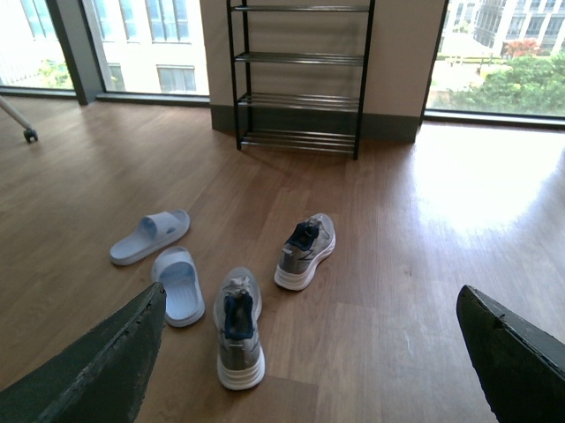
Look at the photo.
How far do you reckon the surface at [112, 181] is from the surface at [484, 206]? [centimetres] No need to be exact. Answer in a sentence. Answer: As the crow flies, the surface at [112, 181] to the surface at [484, 206] is 126 centimetres.
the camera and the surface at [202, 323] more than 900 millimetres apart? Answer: No.
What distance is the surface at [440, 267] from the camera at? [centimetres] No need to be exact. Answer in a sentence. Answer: Looking through the camera, the surface at [440, 267] is about 86 centimetres away.
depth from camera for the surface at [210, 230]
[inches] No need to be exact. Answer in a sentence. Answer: The surface at [210, 230] sits 39 inches from the camera.
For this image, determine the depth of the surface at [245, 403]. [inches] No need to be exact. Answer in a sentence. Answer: Relative to the camera, the surface at [245, 403] sits at a depth of 23 inches.
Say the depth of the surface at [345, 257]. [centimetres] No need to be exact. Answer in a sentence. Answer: Measured from the camera, the surface at [345, 257] is 90 centimetres away.
